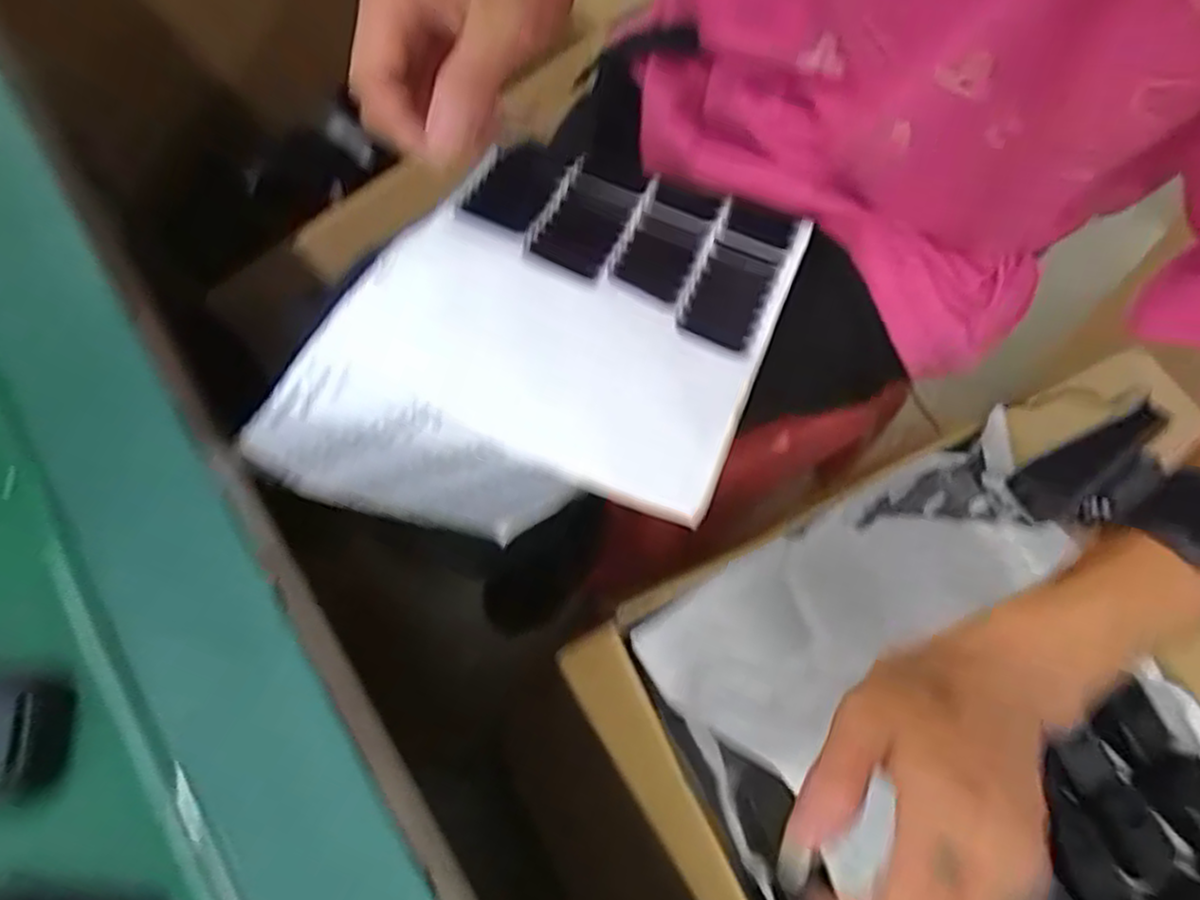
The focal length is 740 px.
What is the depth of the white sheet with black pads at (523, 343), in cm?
35.7
